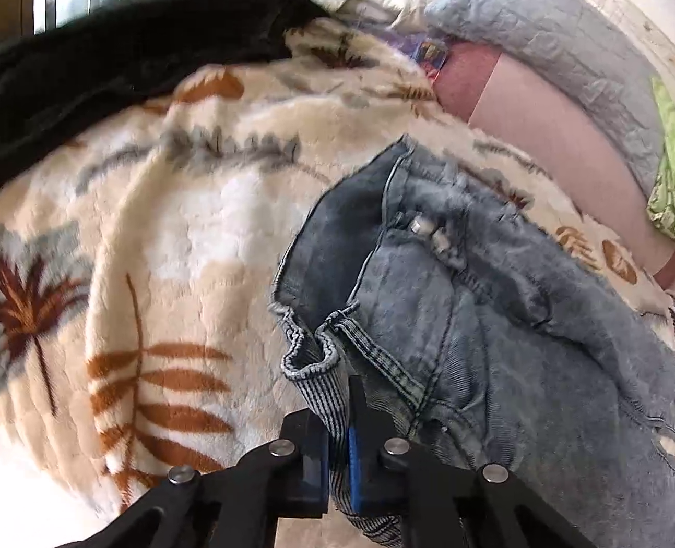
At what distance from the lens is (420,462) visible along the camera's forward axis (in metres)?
0.068

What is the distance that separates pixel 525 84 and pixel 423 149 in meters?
0.396

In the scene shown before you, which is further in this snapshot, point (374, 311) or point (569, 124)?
point (569, 124)

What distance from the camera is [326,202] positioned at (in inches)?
8.75

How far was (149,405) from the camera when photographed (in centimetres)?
12.2

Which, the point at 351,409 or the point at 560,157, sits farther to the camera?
the point at 560,157

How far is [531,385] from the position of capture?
0.182 meters

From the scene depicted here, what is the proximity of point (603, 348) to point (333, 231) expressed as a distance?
9.96 inches

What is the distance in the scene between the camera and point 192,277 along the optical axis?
6.49 inches

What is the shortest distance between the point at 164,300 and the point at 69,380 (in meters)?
0.071

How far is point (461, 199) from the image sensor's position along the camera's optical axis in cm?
23.5

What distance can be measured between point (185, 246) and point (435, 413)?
0.167 m

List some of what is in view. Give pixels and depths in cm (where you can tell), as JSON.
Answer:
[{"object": "cream leaf-print blanket", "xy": [135, 256], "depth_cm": 15.8}, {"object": "black garment", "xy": [89, 80]}, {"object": "denim pants", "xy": [516, 320], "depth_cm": 21.4}, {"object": "grey quilted pillow", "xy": [558, 49]}]

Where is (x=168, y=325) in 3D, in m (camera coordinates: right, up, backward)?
(-0.086, -0.025, -0.146)

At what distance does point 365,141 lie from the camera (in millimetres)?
308

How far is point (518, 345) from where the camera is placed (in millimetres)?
200

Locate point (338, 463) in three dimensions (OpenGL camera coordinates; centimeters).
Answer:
(0.0, -6.1, -9.0)

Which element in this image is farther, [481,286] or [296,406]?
[481,286]
